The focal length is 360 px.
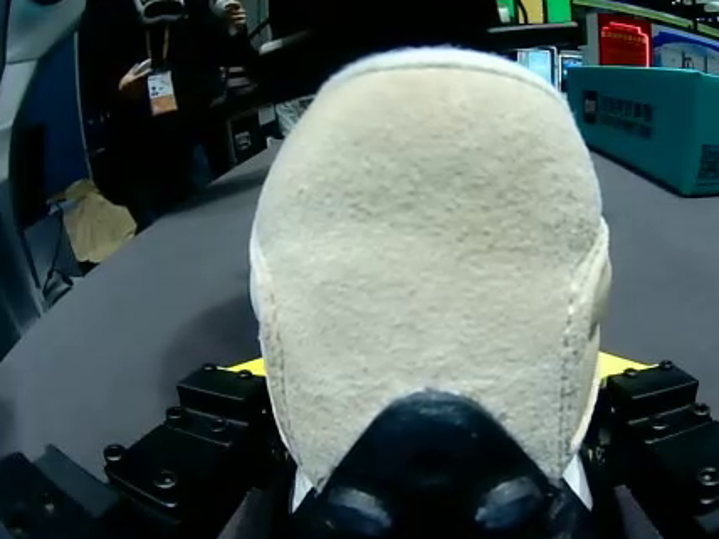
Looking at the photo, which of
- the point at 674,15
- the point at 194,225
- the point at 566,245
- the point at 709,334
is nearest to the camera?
the point at 566,245

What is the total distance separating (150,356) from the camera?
0.592 ft

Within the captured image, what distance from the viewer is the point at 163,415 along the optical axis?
142 millimetres

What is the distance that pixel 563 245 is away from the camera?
0.175ft

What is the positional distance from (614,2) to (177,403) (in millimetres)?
7213

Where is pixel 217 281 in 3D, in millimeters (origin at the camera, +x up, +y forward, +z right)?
(-11, 250, -106)

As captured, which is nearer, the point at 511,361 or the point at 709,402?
the point at 511,361

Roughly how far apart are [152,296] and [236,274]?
2.86 inches

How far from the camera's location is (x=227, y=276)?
0.835 feet

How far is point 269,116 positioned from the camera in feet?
7.114

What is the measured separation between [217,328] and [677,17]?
7.907 meters

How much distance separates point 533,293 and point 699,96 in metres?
0.371

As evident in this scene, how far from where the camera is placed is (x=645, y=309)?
0.147 meters

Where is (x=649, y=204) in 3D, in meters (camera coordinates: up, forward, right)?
(0.057, 0.259, 0.279)

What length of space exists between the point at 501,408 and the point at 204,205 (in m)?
0.442

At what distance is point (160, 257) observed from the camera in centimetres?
30.0

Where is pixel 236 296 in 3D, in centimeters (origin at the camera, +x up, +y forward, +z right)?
(-1.9, 22.9, -8.3)

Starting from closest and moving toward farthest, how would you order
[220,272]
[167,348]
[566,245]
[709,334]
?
[566,245] < [709,334] < [167,348] < [220,272]

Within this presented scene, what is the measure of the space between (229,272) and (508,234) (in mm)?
240

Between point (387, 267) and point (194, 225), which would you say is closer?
point (387, 267)

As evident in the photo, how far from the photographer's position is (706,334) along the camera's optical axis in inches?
4.53

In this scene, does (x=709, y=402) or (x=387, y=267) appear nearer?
(x=387, y=267)

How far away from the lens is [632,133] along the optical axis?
33.9 cm
